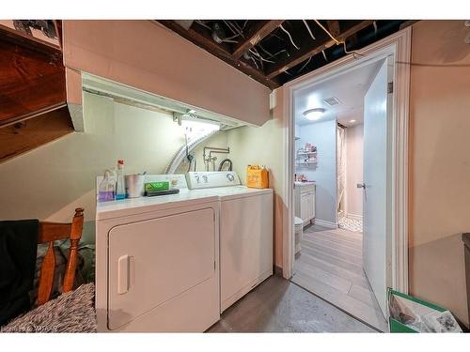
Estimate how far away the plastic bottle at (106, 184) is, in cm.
113.6
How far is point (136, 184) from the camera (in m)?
1.256
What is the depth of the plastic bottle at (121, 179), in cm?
121.8
